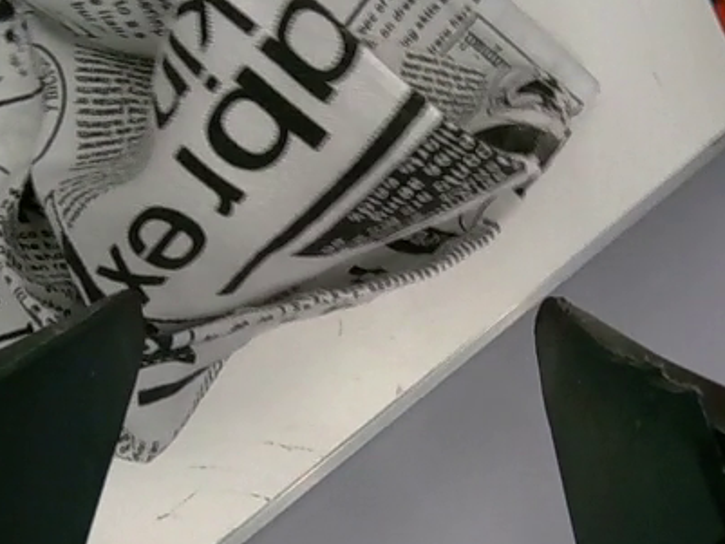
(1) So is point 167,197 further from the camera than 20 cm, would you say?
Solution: No
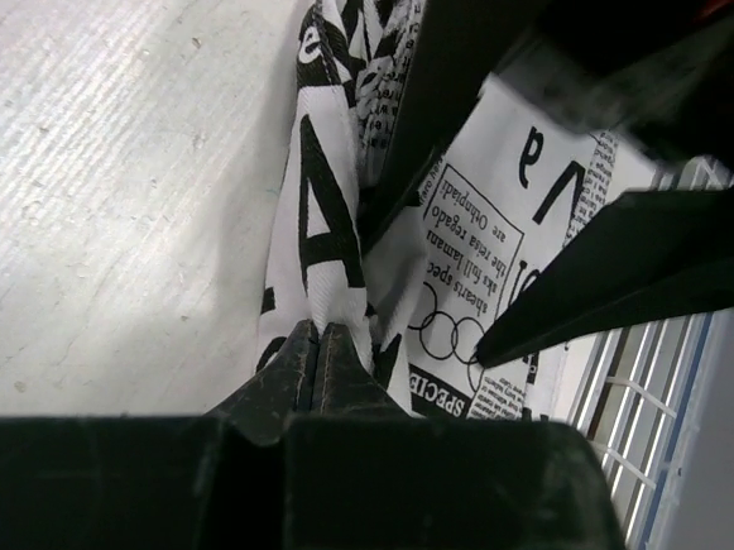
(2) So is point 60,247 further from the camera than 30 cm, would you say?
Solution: No
